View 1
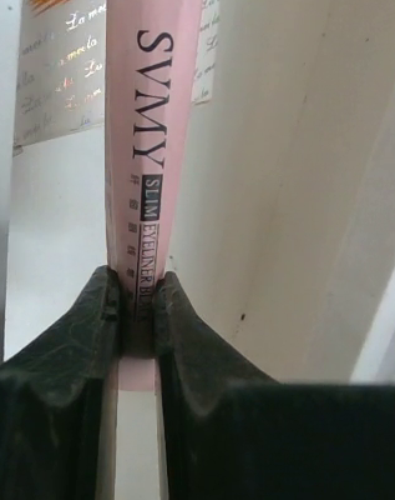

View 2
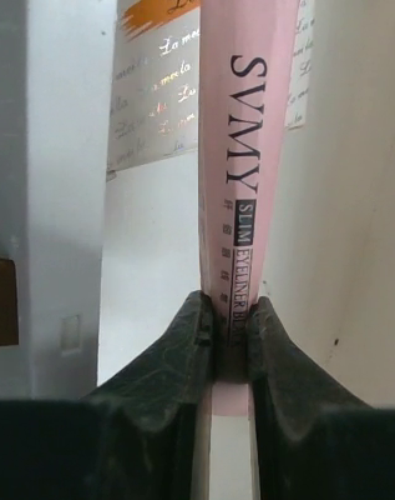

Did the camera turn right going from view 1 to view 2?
no
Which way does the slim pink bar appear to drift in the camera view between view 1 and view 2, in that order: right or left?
right
